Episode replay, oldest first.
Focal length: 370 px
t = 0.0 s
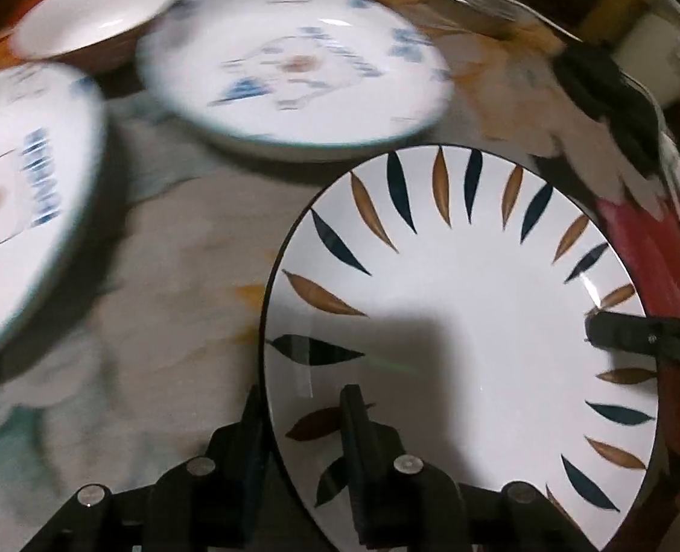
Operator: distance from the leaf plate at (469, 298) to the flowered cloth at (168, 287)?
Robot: 5.4 inches
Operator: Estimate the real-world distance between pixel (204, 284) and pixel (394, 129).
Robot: 5.6 inches
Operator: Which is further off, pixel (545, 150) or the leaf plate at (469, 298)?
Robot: pixel (545, 150)
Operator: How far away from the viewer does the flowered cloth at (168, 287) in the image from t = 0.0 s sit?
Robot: 6.1 inches
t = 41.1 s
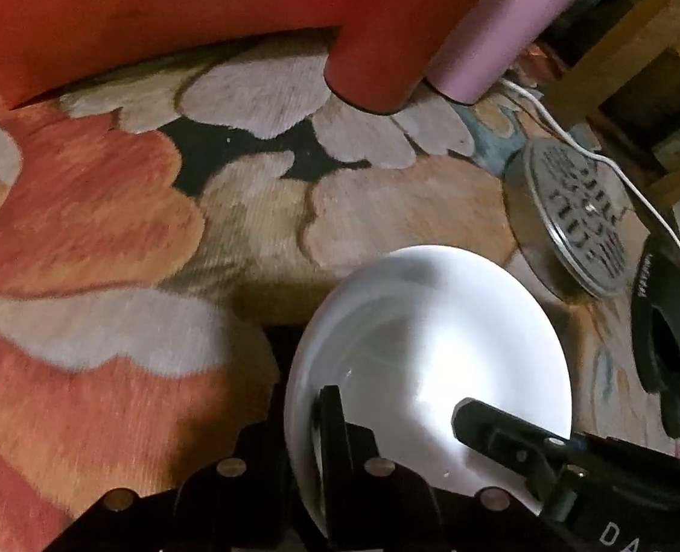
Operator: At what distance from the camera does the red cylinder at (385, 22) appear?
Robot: 6.9 inches
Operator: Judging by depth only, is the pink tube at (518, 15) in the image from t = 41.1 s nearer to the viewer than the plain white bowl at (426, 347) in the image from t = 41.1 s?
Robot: nope
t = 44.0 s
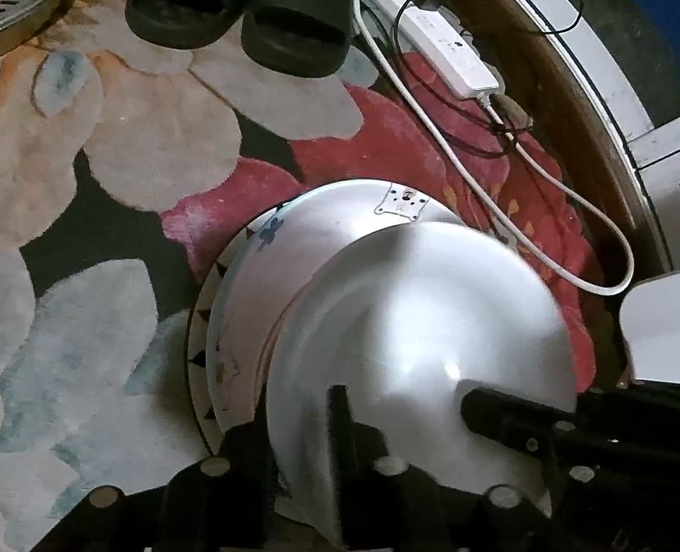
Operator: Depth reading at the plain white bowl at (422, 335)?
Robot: 5.4 inches
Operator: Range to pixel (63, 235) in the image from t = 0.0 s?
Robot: 4.5 inches
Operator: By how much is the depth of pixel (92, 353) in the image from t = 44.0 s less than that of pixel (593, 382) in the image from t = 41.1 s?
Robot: 2.9 inches
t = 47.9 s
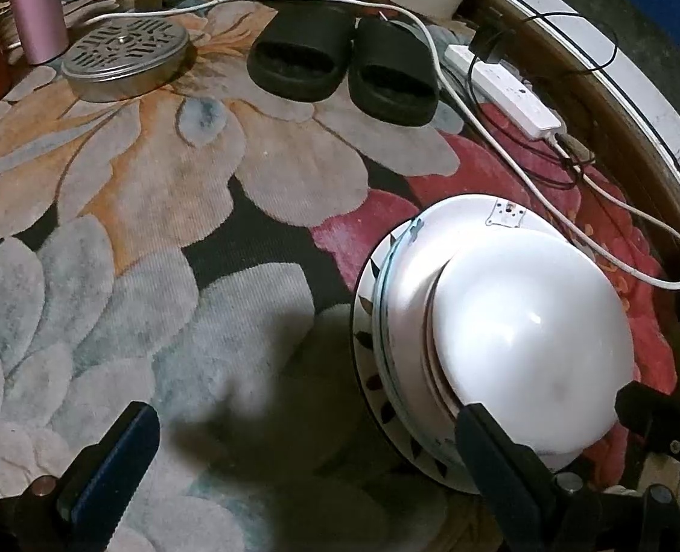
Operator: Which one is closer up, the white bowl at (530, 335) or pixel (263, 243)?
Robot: the white bowl at (530, 335)
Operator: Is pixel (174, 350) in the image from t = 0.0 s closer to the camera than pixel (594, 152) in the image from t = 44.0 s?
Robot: yep
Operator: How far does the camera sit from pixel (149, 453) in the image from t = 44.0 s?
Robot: 6.4 inches
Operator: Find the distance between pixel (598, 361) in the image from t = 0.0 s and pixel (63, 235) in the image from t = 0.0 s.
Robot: 10.1 inches
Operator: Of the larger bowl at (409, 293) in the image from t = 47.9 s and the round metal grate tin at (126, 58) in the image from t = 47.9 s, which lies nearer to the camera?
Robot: the larger bowl
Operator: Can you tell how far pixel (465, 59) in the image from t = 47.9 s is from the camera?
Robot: 17.1 inches
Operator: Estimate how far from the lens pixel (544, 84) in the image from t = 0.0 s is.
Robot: 13.4 inches
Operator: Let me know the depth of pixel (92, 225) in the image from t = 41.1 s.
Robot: 5.9 inches
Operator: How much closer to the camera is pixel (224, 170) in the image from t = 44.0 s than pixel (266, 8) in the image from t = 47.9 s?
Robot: 7.8 inches
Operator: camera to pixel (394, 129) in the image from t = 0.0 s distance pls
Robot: 8.4 inches
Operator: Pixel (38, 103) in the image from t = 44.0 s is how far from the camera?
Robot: 6.9 inches
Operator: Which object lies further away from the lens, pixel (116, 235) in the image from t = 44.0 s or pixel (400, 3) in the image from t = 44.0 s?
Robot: pixel (400, 3) in the image from t = 44.0 s
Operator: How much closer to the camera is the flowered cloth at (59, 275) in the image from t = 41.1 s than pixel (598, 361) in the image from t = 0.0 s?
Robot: 1.0 inches
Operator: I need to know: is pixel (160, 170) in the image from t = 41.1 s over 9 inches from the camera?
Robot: nope
